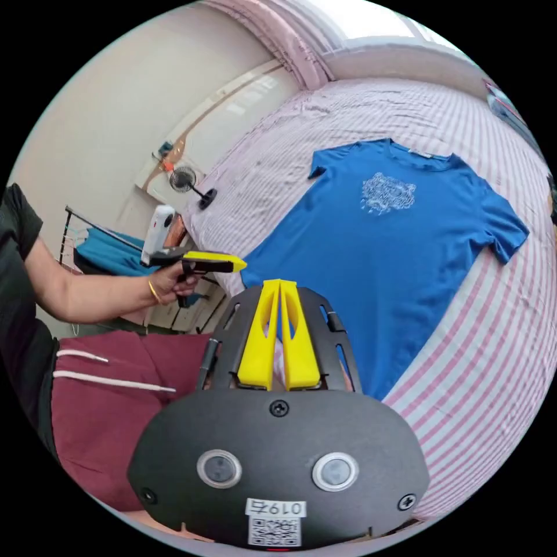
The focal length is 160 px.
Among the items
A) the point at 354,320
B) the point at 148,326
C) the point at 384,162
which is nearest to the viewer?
the point at 354,320

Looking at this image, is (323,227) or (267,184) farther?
(267,184)

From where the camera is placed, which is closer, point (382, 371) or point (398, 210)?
point (382, 371)

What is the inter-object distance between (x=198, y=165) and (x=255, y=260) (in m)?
1.65

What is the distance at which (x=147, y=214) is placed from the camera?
4.970ft

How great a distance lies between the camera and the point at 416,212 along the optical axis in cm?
30.8

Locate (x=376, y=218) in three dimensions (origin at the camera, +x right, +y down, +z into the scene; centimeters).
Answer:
(26.2, -17.0, 37.0)

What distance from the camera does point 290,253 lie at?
1.671 feet

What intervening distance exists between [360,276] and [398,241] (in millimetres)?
132

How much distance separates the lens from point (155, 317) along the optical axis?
5.682 feet

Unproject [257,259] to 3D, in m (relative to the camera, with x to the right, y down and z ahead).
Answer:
(-0.079, -0.084, 0.595)

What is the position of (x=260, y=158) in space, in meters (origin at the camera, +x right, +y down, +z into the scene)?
(-0.133, -0.894, 0.970)

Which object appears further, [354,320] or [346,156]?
[346,156]

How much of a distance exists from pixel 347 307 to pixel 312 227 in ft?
0.91

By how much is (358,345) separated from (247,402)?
33.2cm

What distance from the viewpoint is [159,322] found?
179.6 cm

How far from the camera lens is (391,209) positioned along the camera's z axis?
0.35 meters

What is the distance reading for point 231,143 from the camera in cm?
142.3

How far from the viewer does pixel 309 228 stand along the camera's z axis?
19.65 inches

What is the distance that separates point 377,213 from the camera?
14.69 inches

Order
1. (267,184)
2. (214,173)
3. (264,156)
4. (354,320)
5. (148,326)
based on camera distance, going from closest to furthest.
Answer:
(354,320) → (267,184) → (264,156) → (214,173) → (148,326)

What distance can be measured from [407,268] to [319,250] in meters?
0.24

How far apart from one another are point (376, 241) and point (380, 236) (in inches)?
0.69
